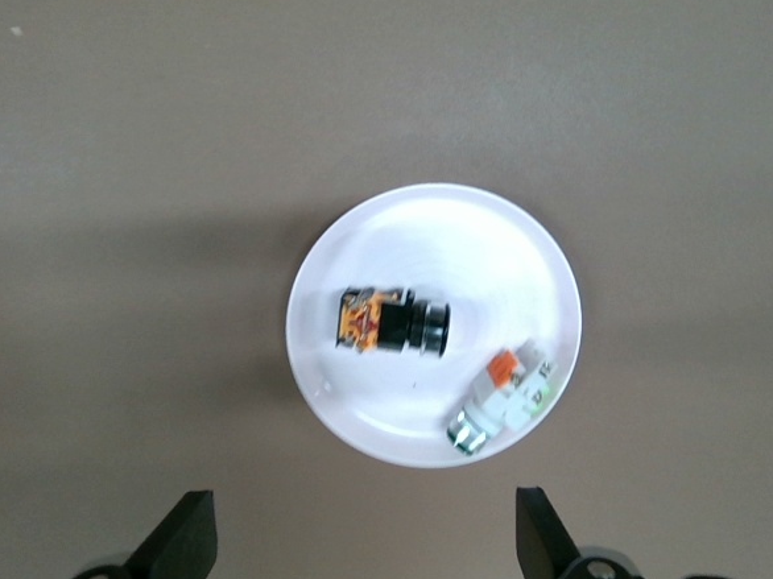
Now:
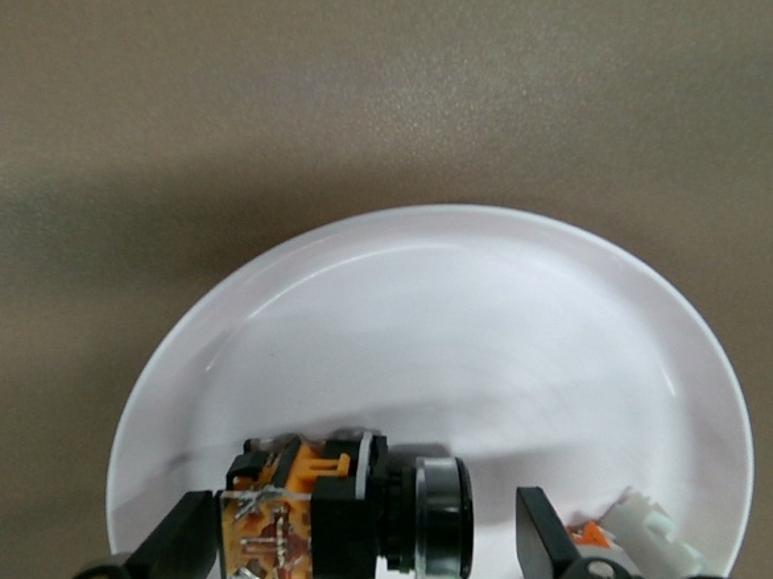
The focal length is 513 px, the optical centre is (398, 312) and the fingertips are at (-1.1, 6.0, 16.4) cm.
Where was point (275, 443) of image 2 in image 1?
[363, 288]
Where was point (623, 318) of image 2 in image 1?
[531, 251]
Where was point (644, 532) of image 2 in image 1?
[532, 355]
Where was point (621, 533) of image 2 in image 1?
[522, 356]
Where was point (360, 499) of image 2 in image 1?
[402, 305]
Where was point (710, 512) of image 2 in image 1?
[564, 350]
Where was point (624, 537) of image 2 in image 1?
[523, 358]
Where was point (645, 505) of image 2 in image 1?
[536, 346]
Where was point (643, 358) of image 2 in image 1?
[540, 273]
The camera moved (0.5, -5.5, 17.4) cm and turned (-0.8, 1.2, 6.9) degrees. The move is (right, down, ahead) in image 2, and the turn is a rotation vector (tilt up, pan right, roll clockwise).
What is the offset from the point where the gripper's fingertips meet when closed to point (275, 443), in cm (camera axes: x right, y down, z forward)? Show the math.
Same point in image 1: (363, 288)
Lens distortion: small
Corrected for the turn = (363, 288) rotated by (0.8, -1.2, -6.9) degrees = (349, 286)
Shift in y = 286 - 443 = -157 px
Pixels from centre = 286 - 312 = -26 px
Depth = (focal length · move down - pixels from centre · move ahead) / shift = (513 · (-5.5) - (-26) · 17.4) / (-157) = (-2821.5 - (-452.4)) / (-157) = -2369.1 / (-157) = 15.1 cm
Right of the camera = (x - centre x) · depth / focal length = (275 - 398) · 15.1 / 513 = -3.6 cm
Down from the camera = (y - centre y) · depth / focal length = (443 - 312) · 15.1 / 513 = 3.9 cm
From the fingertips = (right, down, depth) - fingertips = (-3.6, 3.9, 15.1) - (-1.1, 6.0, 16.4) = (-2.5, -2.1, -1.3) cm
Between the fingers? no
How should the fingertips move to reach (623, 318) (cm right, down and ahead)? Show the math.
Same point in image 1: (531, 251)
Lens distortion: small
Corrected for the turn = (531, 251) rotated by (0.8, -1.2, -6.9) degrees = (511, 229)
Shift in x = 511 - 623 = -112 px
Pixels from centre = 511 - 398 = 113 px
Depth = (focal length · move right - pixels from centre · move ahead) / shift = (513 · 0.5 - 113 · 17.4) / (-112) = (256.5 - 1966.2) / (-112) = -1709.7 / (-112) = 15.3 cm
Right of the camera = (x - centre x) · depth / focal length = (623 - 398) · 15.3 / 513 = 6.7 cm
Down from the camera = (y - centre y) · depth / focal length = (318 - 312) · 15.3 / 513 = 0.2 cm
From the fingertips = (right, down, depth) - fingertips = (6.7, 0.2, 15.3) - (-1.1, 6.0, 16.4) = (7.8, -5.8, -1.1) cm
Between the fingers? no
